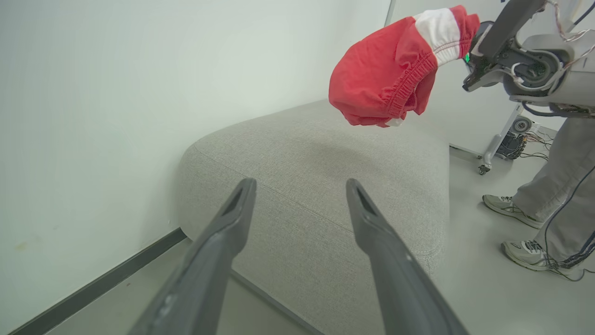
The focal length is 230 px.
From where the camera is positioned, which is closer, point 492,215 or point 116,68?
point 116,68

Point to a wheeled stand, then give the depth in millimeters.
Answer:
(499, 137), 1414 millimeters

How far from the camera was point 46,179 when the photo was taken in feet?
1.094

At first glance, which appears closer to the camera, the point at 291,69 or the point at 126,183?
the point at 126,183

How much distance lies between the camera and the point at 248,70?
0.608m

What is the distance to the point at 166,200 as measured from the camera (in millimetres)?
552

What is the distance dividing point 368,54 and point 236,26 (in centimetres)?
37.0

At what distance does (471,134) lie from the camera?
149.8 cm

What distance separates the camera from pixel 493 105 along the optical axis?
1364 mm

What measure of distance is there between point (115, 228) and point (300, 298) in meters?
0.410

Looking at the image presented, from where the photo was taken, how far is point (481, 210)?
1.048m

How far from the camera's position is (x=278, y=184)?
0.393 metres

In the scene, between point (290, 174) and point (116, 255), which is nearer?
point (290, 174)

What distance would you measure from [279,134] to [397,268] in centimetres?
46.1

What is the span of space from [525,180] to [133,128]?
2138mm

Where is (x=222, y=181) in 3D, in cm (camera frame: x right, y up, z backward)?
(-13.9, -0.5, -42.1)

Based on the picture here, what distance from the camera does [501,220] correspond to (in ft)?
3.289

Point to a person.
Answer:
(558, 177)

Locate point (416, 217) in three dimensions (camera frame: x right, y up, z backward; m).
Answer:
(0.193, -0.064, -0.364)
